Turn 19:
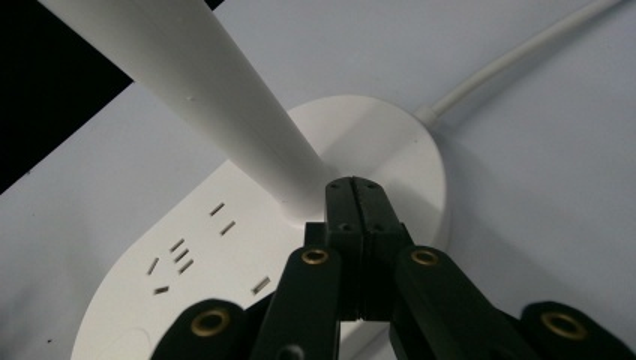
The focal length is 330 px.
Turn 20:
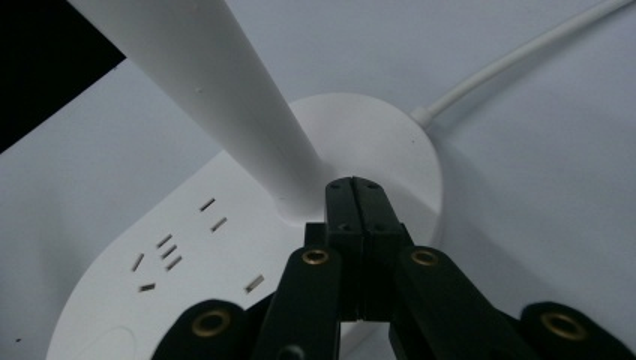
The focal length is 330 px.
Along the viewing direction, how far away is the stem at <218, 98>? 72 mm
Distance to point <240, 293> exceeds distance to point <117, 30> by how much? 63 mm
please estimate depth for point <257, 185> 140 mm
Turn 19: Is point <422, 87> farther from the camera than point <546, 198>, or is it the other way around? point <422, 87>
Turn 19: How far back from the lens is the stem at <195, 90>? 70 mm
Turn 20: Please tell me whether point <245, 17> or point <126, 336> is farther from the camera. point <245, 17>
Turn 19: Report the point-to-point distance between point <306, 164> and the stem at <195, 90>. 46 mm
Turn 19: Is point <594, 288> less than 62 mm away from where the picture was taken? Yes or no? no
